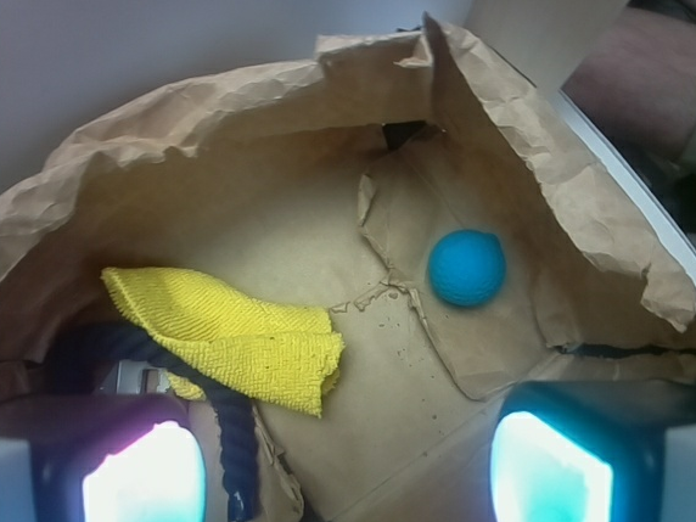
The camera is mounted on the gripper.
1. Depth reading at pixel (461, 173) (millimeters)? Just the number.
232
2. distance from pixel (626, 24) to pixel (377, 206) (millimeters)? Just the number.
389
3. Given pixel (626, 24) and pixel (377, 206), return the one farther from the camera.
pixel (626, 24)
4. Which one is more distant from the lens: pixel (598, 256) or pixel (180, 288)?
pixel (180, 288)
5. how far away is pixel (201, 299) from the camera in this shot
(Unit: millimeters) Just the number.
200
6. Distance from camera to pixel (63, 355): does it exceed 500 mm?
no
7. how far away is pixel (63, 355) from pixel (180, 288)
(Unit: millimeters) Just the number.
87
